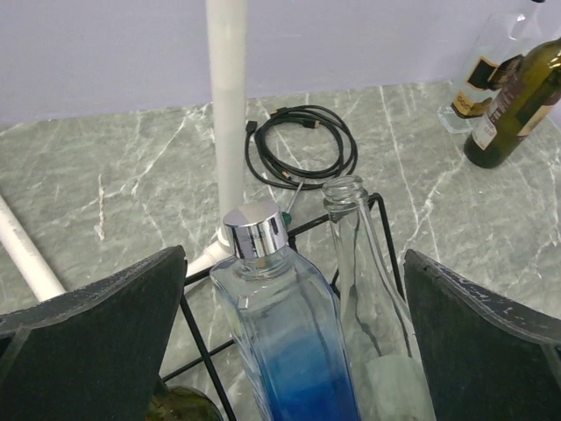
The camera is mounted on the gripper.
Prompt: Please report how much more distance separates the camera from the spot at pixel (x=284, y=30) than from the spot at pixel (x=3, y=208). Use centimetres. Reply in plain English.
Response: Close to 10.8 cm.

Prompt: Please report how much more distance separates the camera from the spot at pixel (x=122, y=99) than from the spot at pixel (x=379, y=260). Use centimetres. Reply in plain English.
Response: Close to 31.6 cm.

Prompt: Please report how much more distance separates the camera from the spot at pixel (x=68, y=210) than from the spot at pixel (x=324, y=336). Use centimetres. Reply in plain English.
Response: Close to 26.4 cm.

